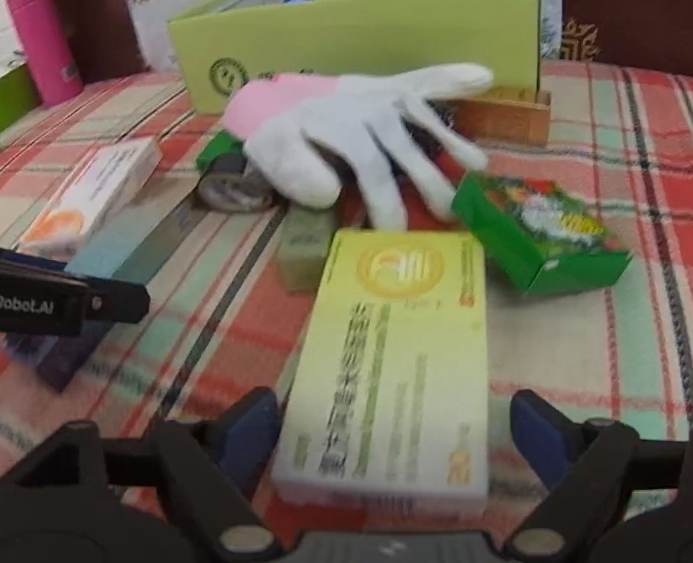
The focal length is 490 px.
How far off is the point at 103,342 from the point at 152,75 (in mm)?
429

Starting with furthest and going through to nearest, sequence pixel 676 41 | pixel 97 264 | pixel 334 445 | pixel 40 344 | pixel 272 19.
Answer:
pixel 676 41
pixel 272 19
pixel 97 264
pixel 40 344
pixel 334 445

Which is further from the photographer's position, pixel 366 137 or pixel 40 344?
pixel 366 137

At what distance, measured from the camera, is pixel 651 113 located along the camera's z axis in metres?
0.302

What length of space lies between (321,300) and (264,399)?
0.239 ft

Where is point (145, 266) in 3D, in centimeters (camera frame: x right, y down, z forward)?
(-10.5, -0.7, 24.5)

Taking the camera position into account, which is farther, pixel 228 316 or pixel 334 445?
pixel 228 316

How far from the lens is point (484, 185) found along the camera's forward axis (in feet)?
0.696

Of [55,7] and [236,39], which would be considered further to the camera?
[55,7]

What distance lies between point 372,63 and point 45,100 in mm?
510

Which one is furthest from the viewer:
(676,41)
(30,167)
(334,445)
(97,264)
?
(30,167)

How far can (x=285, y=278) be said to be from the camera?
0.725 feet

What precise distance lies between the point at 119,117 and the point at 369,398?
0.417 meters

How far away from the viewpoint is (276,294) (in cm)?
22.8

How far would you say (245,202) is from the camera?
273 mm

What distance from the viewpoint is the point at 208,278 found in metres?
0.244

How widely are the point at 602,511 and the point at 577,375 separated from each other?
123mm

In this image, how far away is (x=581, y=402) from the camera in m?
0.166

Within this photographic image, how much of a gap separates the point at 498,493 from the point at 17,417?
0.699ft

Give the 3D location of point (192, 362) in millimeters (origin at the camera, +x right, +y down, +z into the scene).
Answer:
(-67, 35, 206)

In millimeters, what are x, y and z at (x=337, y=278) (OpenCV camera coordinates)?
(-4, -1, 202)

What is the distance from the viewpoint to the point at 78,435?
8.0cm

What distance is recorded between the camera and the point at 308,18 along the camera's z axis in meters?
0.305
